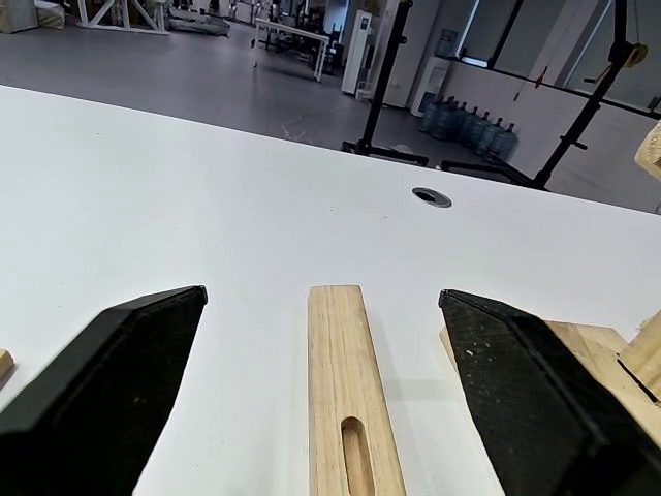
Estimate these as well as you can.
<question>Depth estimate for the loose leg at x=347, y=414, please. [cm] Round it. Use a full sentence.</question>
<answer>The picture puts the loose leg at x=347, y=414 at a depth of 14 cm.</answer>
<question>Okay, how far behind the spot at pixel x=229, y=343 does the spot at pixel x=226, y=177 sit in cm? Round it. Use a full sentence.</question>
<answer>The range offset of the spot at pixel x=226, y=177 beyond the spot at pixel x=229, y=343 is 16 cm.</answer>
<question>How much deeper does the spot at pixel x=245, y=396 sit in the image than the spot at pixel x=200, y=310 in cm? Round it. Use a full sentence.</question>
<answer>The difference in camera distance, the spot at pixel x=245, y=396 minus the spot at pixel x=200, y=310, is 7 cm.</answer>
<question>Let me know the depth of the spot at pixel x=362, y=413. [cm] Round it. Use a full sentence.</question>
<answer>Measured from the camera, the spot at pixel x=362, y=413 is 14 cm away.</answer>
